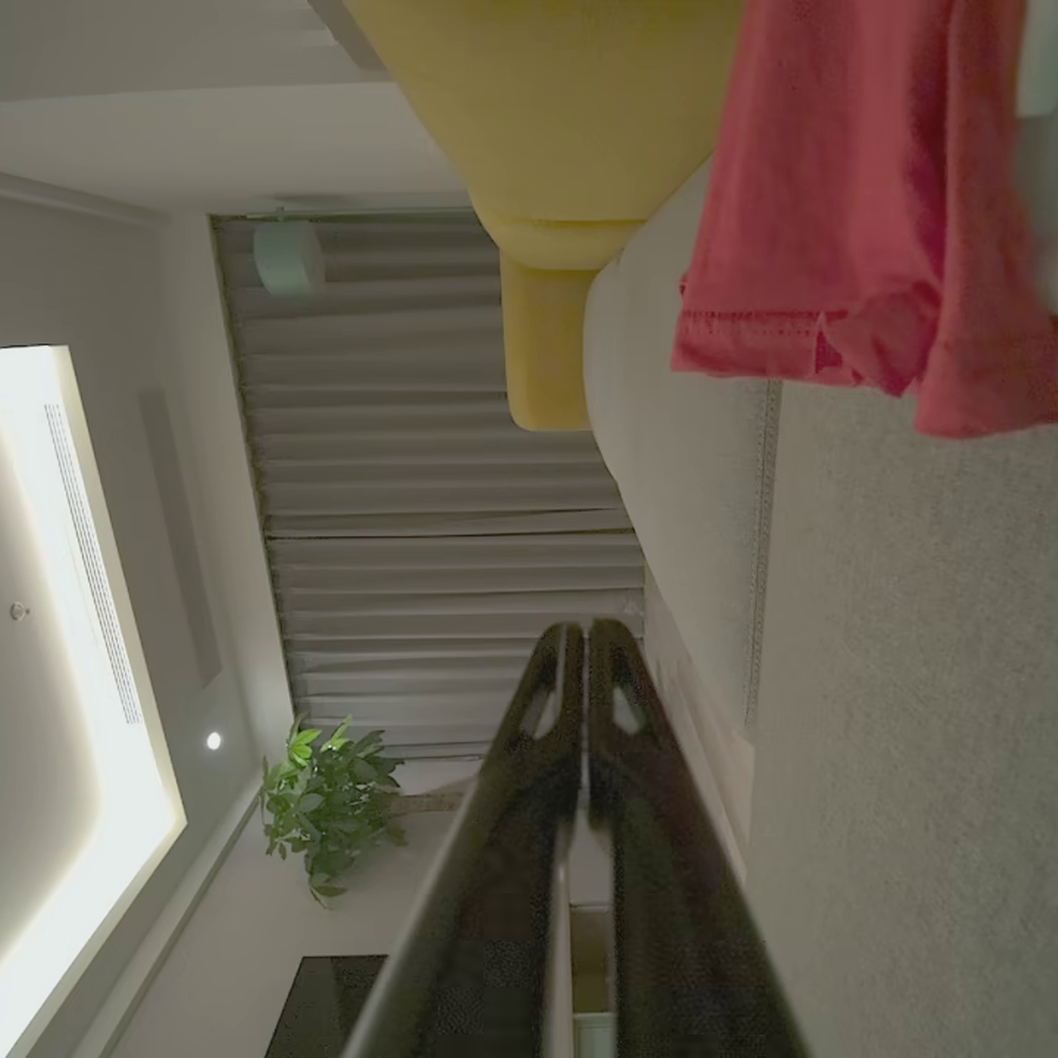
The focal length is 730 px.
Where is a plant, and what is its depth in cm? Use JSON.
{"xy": [325, 795], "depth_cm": 335.3}
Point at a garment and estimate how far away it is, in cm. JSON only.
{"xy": [861, 269], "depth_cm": 16.7}
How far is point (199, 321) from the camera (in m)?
3.337
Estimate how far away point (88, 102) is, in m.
1.541
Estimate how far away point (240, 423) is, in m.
3.500
